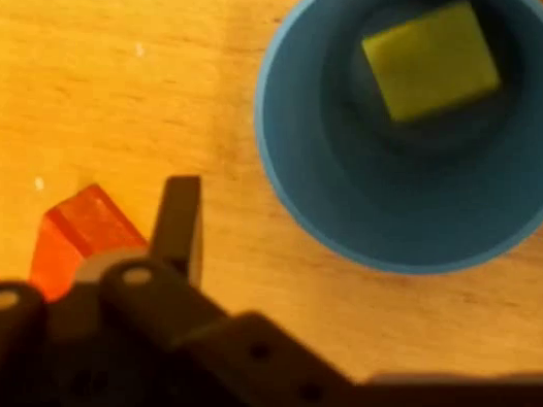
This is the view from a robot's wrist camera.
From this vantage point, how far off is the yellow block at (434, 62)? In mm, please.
Estimated at 243 mm.
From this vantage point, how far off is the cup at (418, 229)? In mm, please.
Estimated at 213 mm.
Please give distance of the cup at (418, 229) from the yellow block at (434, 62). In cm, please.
Roughly 6.0 cm in a straight line.
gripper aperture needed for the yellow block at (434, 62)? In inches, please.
Somewhere near 1.4 in.
